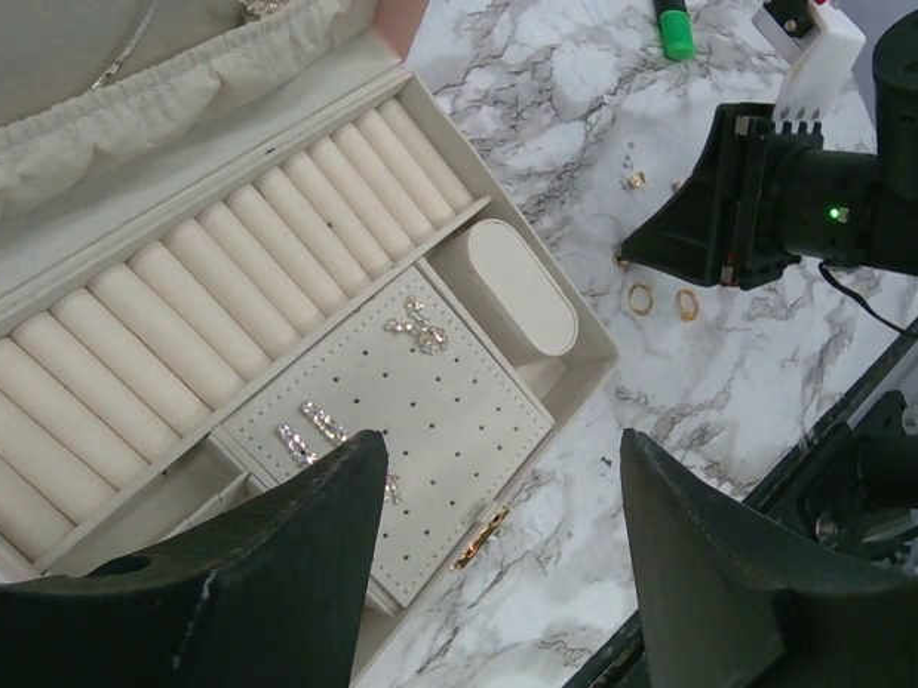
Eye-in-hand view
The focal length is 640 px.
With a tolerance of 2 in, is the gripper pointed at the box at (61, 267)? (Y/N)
N
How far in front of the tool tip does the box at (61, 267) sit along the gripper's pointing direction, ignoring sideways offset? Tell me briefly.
2.8 in.
